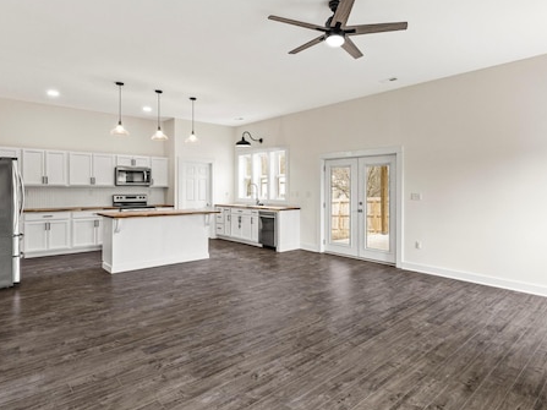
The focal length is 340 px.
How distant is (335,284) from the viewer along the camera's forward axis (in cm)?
475

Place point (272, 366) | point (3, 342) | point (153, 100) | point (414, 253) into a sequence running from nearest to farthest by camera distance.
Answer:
point (272, 366) < point (3, 342) < point (414, 253) < point (153, 100)

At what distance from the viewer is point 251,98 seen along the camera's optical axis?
6.43 meters

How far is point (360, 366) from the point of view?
258 cm

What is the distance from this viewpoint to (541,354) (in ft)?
8.81

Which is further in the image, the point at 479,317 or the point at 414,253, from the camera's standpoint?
the point at 414,253

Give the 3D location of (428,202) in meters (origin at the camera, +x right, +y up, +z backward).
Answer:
(2.51, 0.04, -5.24)

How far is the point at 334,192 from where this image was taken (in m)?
6.90

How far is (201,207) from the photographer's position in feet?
29.5

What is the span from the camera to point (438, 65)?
4.50 metres

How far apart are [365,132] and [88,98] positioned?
5.30 meters

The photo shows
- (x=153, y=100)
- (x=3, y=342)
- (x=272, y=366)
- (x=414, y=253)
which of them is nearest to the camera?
(x=272, y=366)

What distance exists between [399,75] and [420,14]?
182cm

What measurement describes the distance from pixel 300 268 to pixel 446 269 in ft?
7.54

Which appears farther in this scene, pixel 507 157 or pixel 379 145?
pixel 379 145

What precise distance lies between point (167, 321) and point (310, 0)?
3.41m

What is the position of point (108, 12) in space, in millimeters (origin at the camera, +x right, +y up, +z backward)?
(-1608, 1894, -3418)

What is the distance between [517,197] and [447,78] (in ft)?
6.67

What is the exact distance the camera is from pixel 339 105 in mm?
6632

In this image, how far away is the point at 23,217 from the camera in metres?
6.74

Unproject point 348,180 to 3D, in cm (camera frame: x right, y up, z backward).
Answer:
(151, 49, -662)

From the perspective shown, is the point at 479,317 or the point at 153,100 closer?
the point at 479,317

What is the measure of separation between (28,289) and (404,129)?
6006mm
